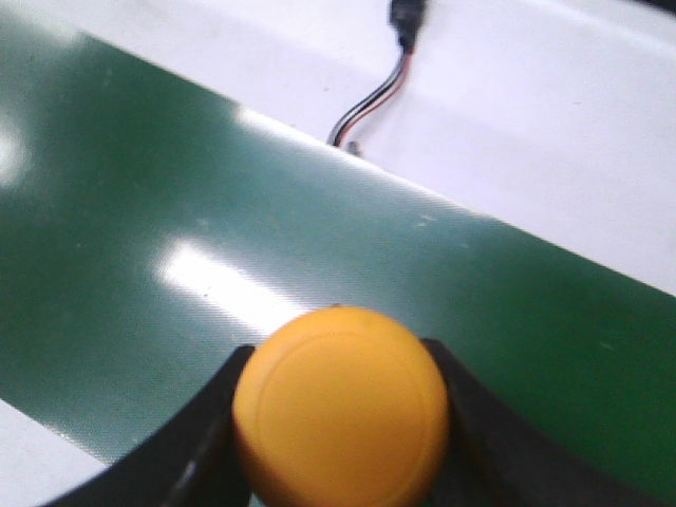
farther item, the spot at (577, 434) vs the spot at (168, 477) = spot at (577, 434)
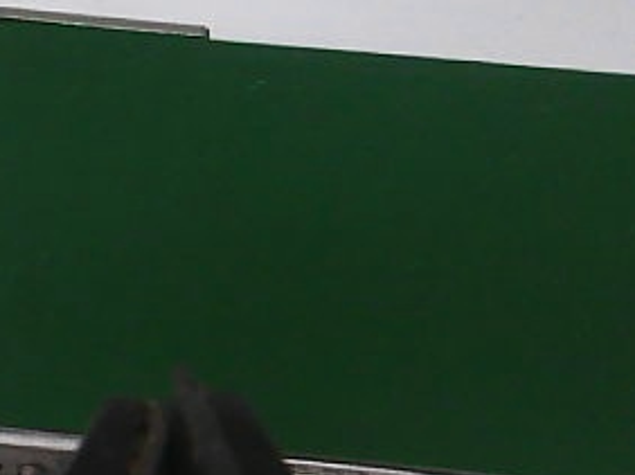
farther item, the spot at (365, 79) vs the spot at (451, 422) = spot at (365, 79)
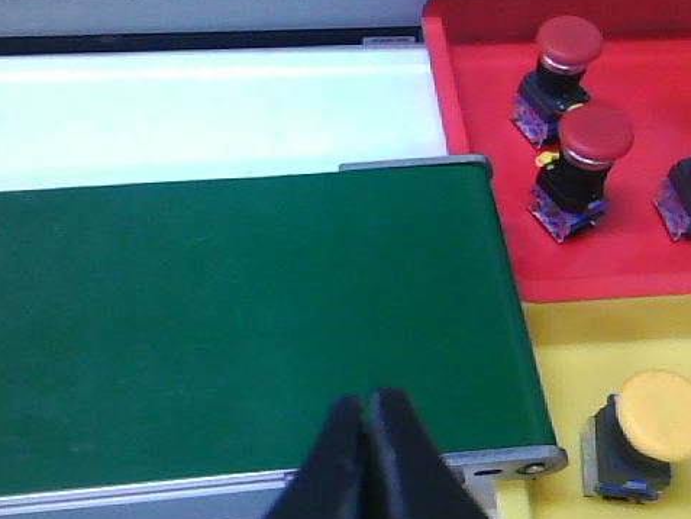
farther item, the spot at (430, 92) vs the spot at (18, 299) = spot at (430, 92)
